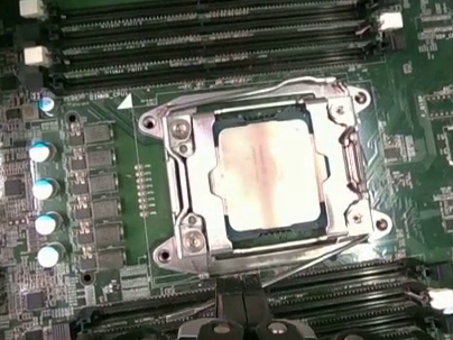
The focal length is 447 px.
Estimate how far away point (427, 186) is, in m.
0.20
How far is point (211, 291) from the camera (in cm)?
18.0
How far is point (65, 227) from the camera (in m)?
0.18
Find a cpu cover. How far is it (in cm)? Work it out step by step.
Pixel: (194, 187)
Edges: (168, 186), (362, 164)
Size in the image = √((362 − 168)² + (186 − 164)²) = 195 px
True size ≈ 8.3 cm
Depth = focal length × true size ÷ size in the image = 447 × 8.3 ÷ 195 = 19.0 cm
